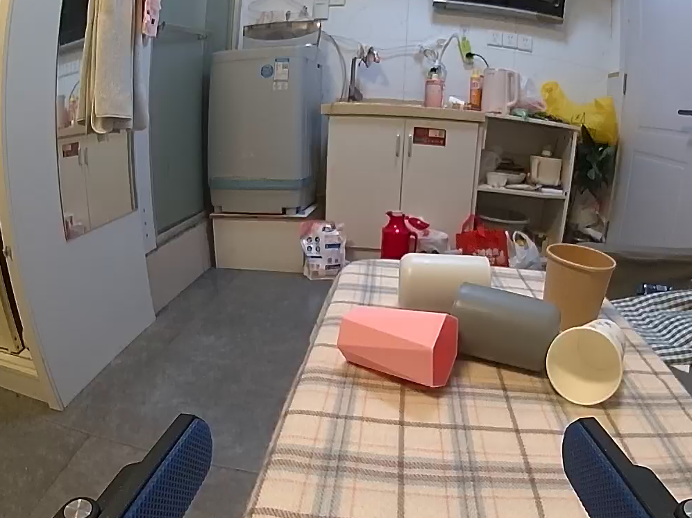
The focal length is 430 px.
Q: If you push the brown paper cup near [577, 278] toward the centre of the photo, on which side of it are you, left or right?
A: Right
Q: If the camera panned right, would the brown paper cup near [577, 278]'s distance from the centre of the view grow?
A: No
